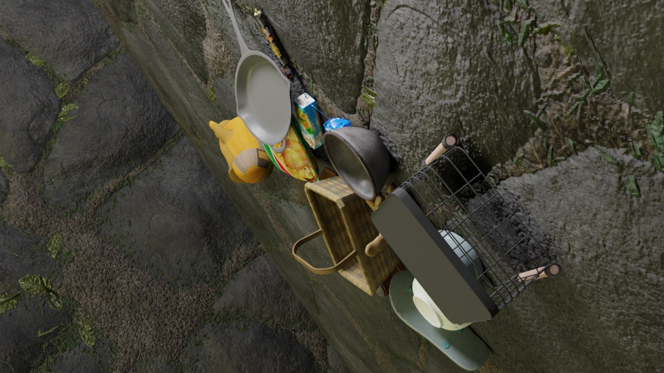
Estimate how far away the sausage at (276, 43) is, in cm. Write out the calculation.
Opposite edges: (256, 8), (293, 78)
Physical size ≈ 15.3 cm
Apparent size = sqrt((293 - 256)^2 + (78 - 8)^2) = 79 px
Focal length ≈ 560 px
Distance from the camera = focal length * physical size / apparent size = 560 * 15.3 / 79 = 108.5 cm
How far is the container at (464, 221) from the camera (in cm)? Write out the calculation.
Opposite edges: (409, 178), (508, 304)
Physical size ≈ 22.8 cm
Apparent size = sqrt((508 - 409)^2 + (304 - 178)^2) = 160 px
Distance from the camera = focal length * physical size / apparent size = 560 * 22.8 / 160 = 79.8 cm
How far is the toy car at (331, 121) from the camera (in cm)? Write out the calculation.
Opposite edges: (316, 111), (352, 125)
Physical size ≈ 7.2 cm
Apparent size = sqrt((352 - 316)^2 + (125 - 111)^2) = 39 px
Distance from the camera = focal length * physical size / apparent size = 560 * 7.2 / 39 = 103.4 cm
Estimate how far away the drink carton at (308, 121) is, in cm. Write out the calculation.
Opposite edges: (301, 94), (316, 149)
Physical size ≈ 11.8 cm
Apparent size = sqrt((316 - 301)^2 + (149 - 94)^2) = 57 px
Distance from the camera = focal length * physical size / apparent size = 560 * 11.8 / 57 = 115.9 cm
